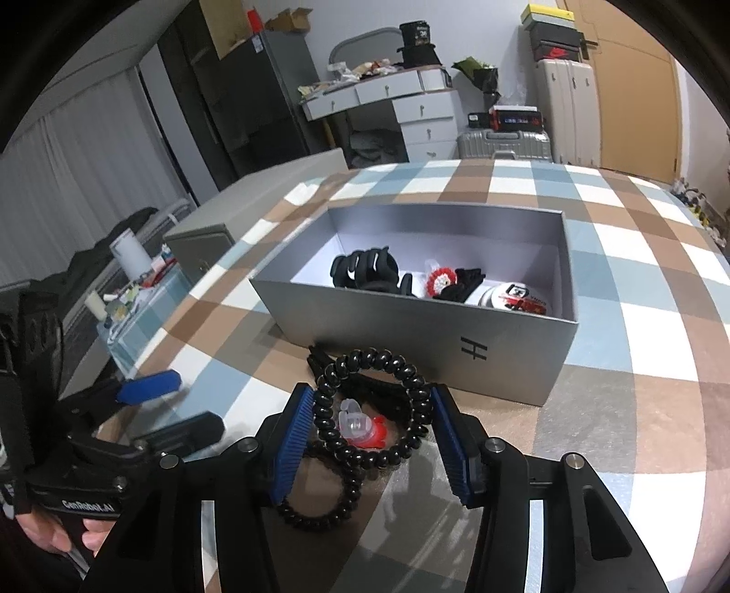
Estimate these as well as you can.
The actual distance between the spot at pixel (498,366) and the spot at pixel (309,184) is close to 20 inches.
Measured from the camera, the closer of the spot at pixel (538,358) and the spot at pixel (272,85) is the spot at pixel (538,358).
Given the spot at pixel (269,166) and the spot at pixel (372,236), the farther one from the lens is the spot at pixel (269,166).
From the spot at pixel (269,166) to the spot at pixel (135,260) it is 58 inches.
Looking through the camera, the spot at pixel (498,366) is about 5 inches away.
